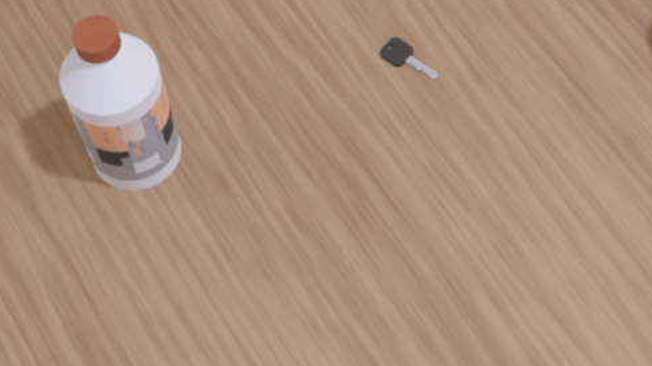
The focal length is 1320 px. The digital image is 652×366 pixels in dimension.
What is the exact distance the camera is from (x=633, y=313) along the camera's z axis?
92.5cm

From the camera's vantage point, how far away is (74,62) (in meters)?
0.890

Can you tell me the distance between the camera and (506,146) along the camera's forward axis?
39.11 inches

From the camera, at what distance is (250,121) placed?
1.015m

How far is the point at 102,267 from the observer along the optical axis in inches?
37.95

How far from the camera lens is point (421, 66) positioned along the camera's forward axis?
3.372ft

